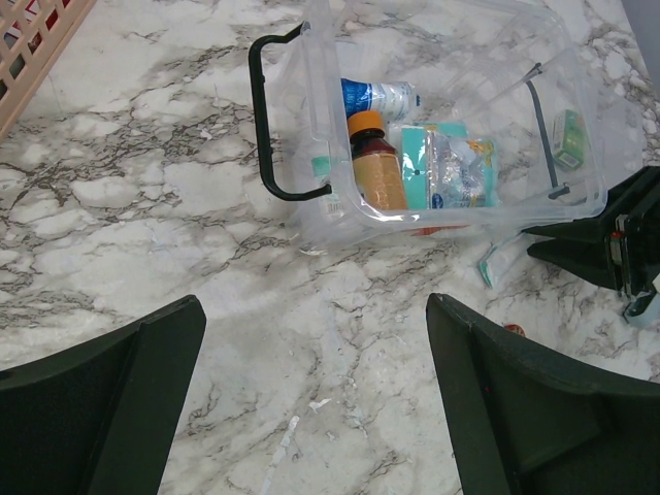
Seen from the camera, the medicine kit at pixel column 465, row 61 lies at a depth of 44 centimeters.
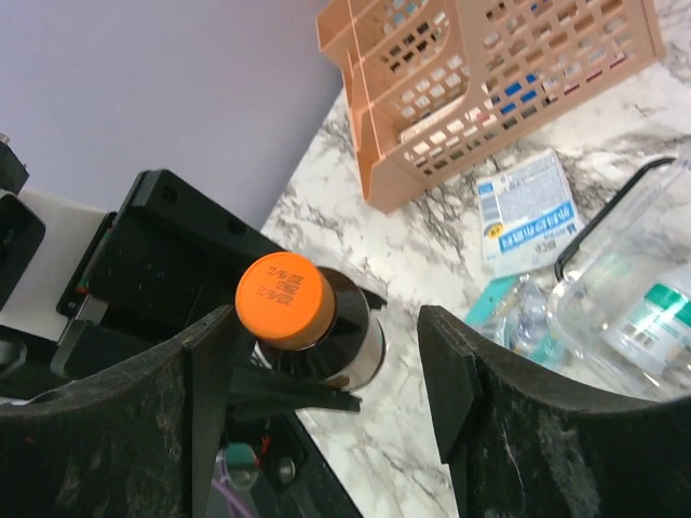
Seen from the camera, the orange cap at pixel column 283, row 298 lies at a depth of 13 centimeters.
